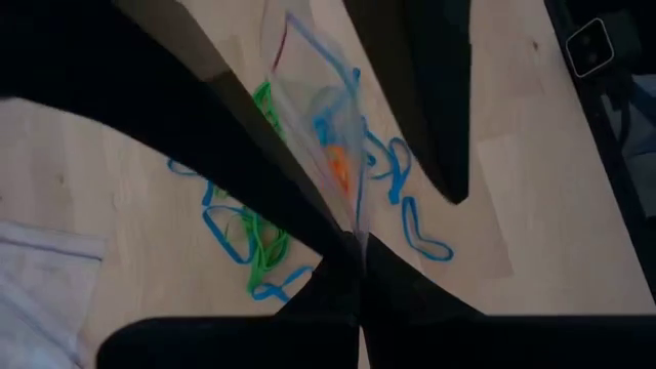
nearer of pixel [327, 244] and pixel [580, 44]: pixel [327, 244]
distance from pixel [64, 175] to pixel [376, 26]: 42.0 cm
pixel [249, 258]/pixel [376, 26] closer to camera: pixel [376, 26]
pixel [378, 283] z distance from camera: 7.7 cm
pixel [446, 287] distance from viewpoint: 32.5 cm
depth at pixel [64, 175]: 35.9 cm
